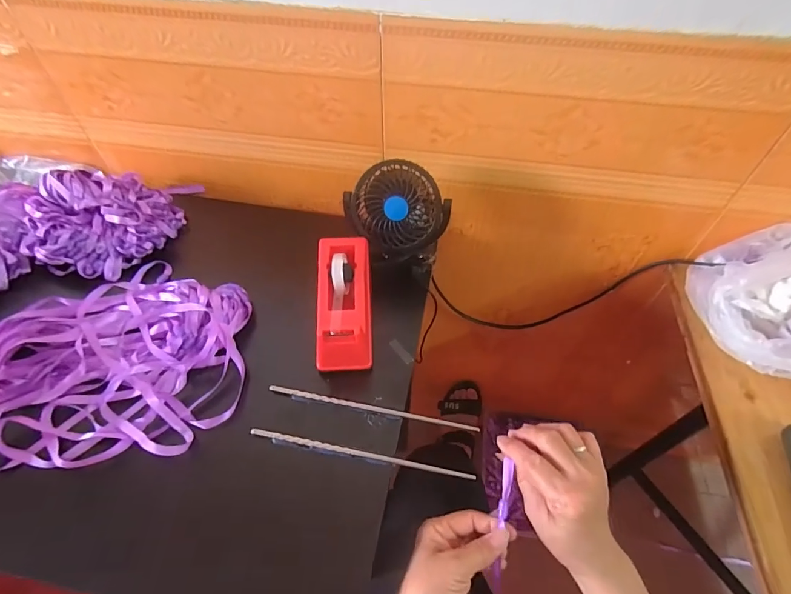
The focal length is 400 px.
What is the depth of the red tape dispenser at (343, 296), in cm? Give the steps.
Edges: (344, 237), (343, 370)
True size ≈ 15.4 cm
Size in pixels = sqrt((344 - 343)^2 + (370 - 237)^2) = 133 px
Distance from the camera = focal length * true size / size in pixels = 400 * 15.4 / 133 = 46.3 cm
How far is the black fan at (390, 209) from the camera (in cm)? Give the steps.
Edges: (343, 208), (451, 208)
True size ≈ 13.5 cm
Size in pixels = 451 - 343 = 108 px
Distance from the camera = focal length * true size / size in pixels = 400 * 13.5 / 108 = 50.0 cm
